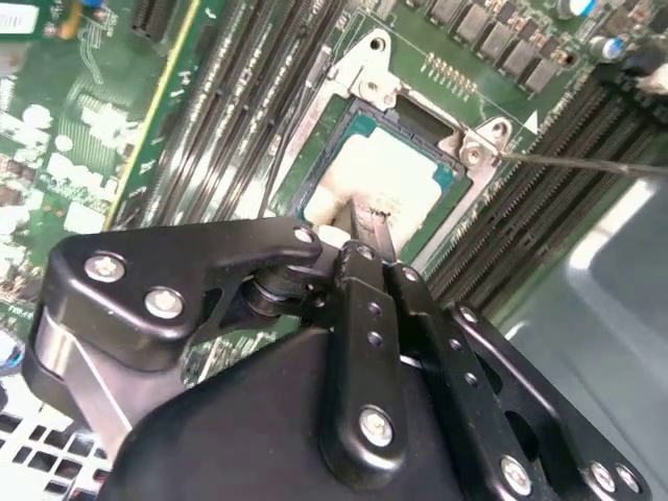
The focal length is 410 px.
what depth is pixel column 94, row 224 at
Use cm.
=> 17.0 cm
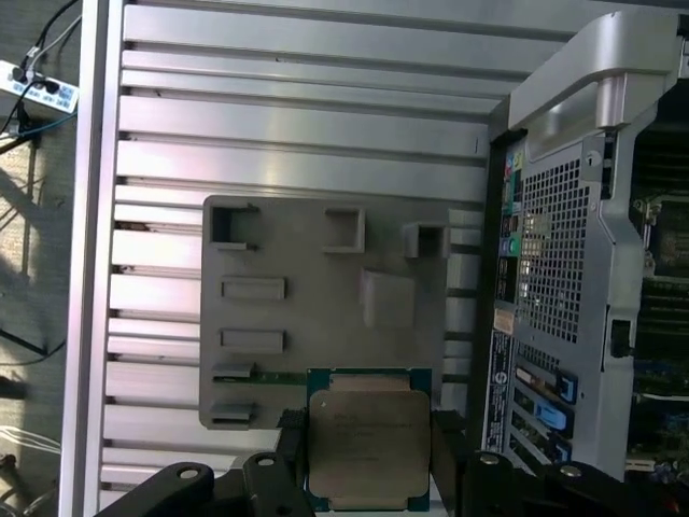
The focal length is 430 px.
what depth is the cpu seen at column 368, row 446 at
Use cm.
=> 14.3 cm
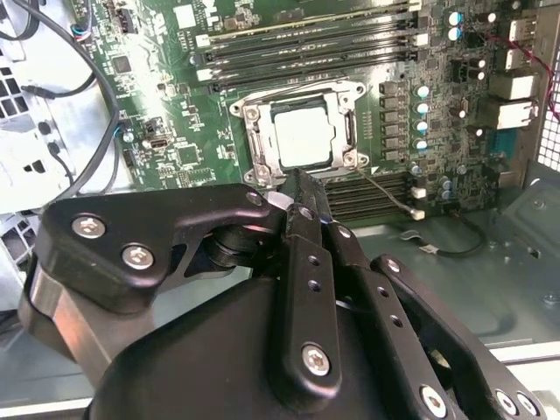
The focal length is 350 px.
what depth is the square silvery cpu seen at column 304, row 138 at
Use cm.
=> 26.9 cm
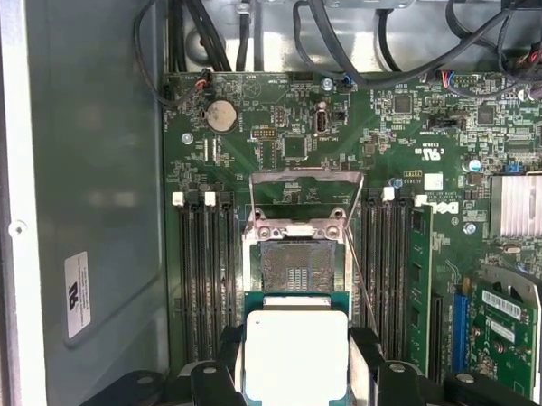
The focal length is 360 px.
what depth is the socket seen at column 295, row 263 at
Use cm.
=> 24.5 cm
